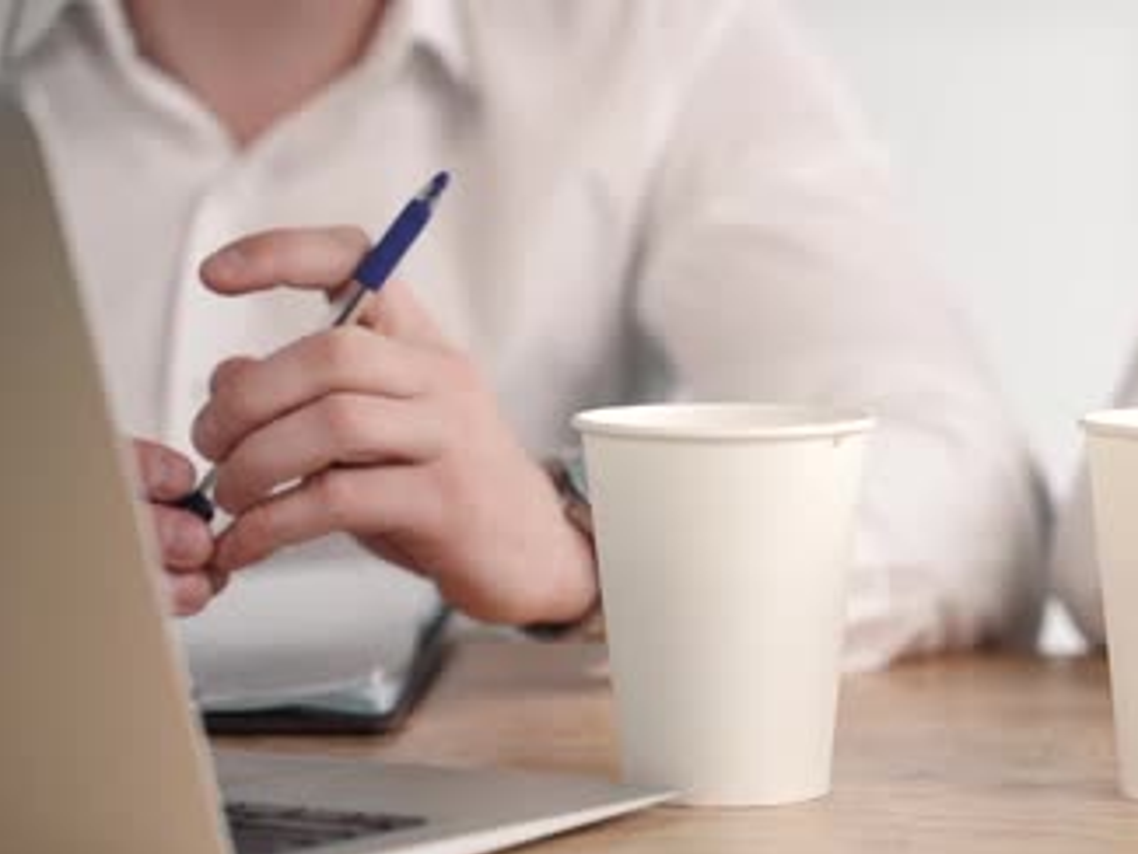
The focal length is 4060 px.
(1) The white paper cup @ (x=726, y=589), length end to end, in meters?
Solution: approx. 0.11 metres
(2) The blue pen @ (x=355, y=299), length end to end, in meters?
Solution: approx. 0.13 metres
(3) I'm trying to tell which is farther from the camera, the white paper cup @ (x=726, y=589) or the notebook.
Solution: the notebook
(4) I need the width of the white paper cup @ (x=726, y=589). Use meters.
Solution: approx. 0.07 metres
